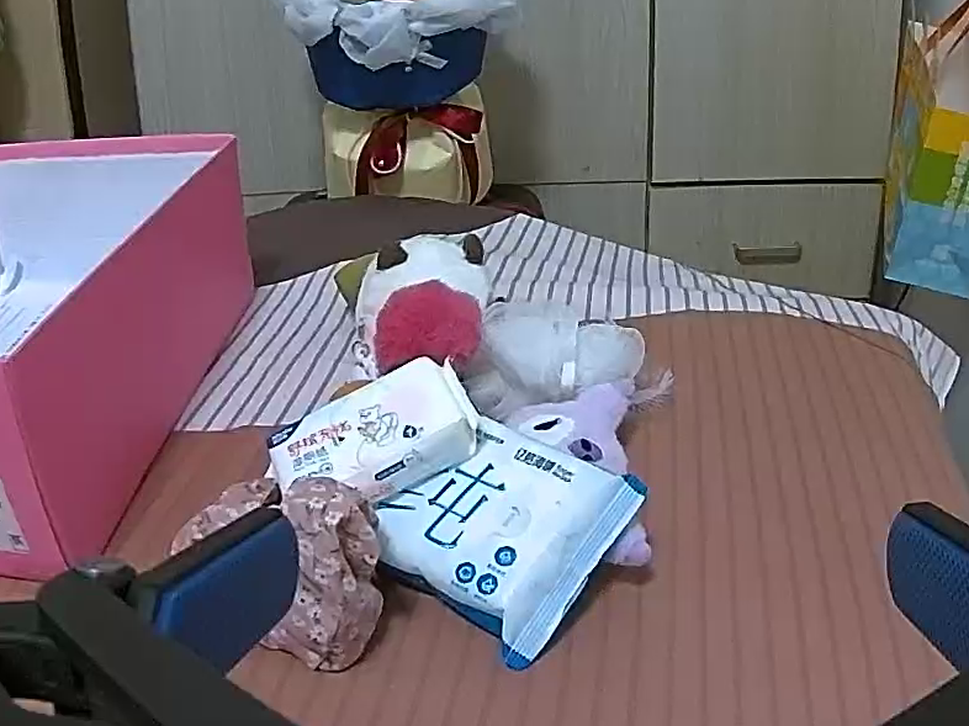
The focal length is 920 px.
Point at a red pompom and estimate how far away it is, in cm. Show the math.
Pixel: (429, 318)
Edges: (373, 331), (481, 315)
Size in pixels = √((481 − 373)² + (331 − 315)²) = 109 px
Actual size ≈ 5.2 cm
Distance from the camera = focal length × actual size / size in pixels = 920 × 5.2 / 109 = 43.9 cm
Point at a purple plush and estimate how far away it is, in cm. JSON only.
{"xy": [580, 424], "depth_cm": 39.3}
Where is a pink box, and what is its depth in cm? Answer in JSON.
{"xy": [11, 268], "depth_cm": 55.9}
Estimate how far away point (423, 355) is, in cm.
40.2
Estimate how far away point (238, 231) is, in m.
0.540
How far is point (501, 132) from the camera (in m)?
1.202
